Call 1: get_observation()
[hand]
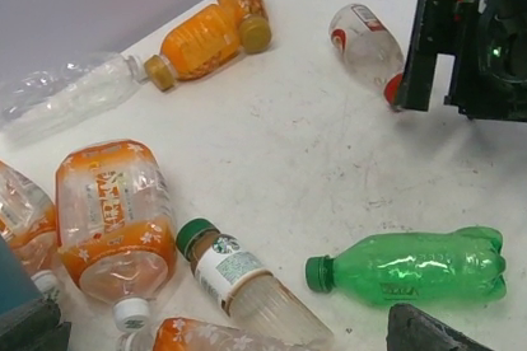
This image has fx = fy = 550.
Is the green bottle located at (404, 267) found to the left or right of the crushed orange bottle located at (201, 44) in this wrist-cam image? right
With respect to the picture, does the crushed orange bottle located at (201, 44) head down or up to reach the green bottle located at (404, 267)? down
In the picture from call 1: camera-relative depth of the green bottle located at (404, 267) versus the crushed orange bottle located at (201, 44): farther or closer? closer
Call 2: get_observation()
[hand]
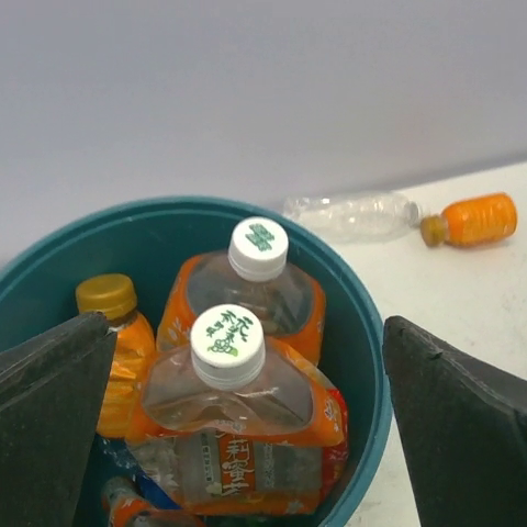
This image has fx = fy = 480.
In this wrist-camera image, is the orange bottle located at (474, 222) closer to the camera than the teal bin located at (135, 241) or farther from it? farther
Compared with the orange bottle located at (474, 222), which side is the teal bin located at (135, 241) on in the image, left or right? left
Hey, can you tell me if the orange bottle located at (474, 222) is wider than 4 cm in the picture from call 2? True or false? True.
